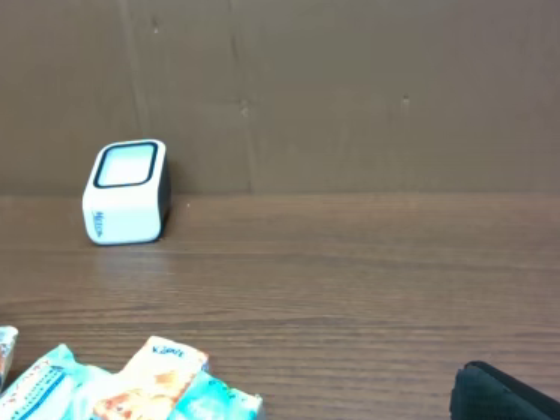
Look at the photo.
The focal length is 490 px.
Query: How far does the point at 382,93 lie from the point of view of this shot? Use inches.
Result: 22.9 inches.
Query: Depth of the point at 418,144 from the viewer? Use inches.
Result: 23.7 inches.
Query: In terms of distance from the camera, does the point at 102,188 exceed the point at 48,89? (Y/N)
Result: N.
Query: How far from the point at 475,230 is the point at 102,188? Use inches.
Result: 16.1 inches.
Query: closest to cam between the point at 475,230 and the point at 275,140?
Result: The point at 475,230.
Query: Can you measure the point at 382,93 to the point at 374,366? Use inches.
Result: 13.2 inches.
Query: What distance is the point at 374,366 from the camera at? Use inches.
Result: 14.1 inches.
